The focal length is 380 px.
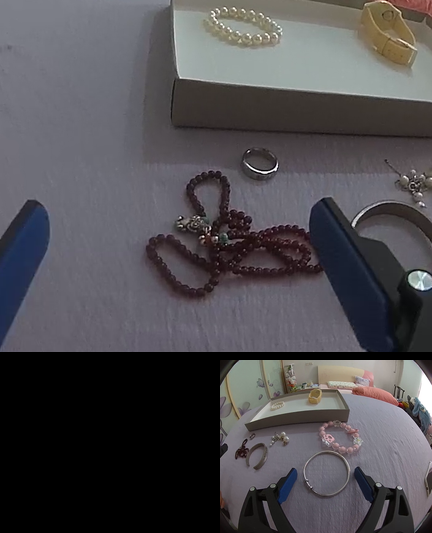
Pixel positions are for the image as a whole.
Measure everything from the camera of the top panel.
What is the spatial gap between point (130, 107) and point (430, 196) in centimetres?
20.9

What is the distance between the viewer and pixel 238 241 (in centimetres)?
18.4

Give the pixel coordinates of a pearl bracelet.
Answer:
(244, 27)

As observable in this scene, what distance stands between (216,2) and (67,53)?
168mm

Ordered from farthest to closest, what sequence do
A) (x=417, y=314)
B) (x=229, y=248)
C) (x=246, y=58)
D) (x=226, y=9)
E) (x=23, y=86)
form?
(x=226, y=9) > (x=246, y=58) > (x=23, y=86) > (x=229, y=248) > (x=417, y=314)

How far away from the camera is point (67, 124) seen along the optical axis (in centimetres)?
22.0

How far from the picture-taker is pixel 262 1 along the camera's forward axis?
0.368 m

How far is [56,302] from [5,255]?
2.93 inches

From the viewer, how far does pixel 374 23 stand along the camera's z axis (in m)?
0.350

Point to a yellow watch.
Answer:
(388, 32)

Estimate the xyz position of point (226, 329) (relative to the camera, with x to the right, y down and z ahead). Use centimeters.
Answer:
(0.6, 6.6, 15.2)

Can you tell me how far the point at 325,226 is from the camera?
106 mm

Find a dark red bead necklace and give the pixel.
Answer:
(231, 244)

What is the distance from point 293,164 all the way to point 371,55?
201mm

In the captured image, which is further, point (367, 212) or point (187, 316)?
point (367, 212)

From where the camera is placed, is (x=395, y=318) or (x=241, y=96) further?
(x=241, y=96)

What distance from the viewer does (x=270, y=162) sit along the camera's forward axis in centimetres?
22.2

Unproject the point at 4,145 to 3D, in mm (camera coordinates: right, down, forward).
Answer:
(-125, -14, 198)

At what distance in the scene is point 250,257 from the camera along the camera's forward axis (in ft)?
0.584

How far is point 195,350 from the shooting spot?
0.471 feet
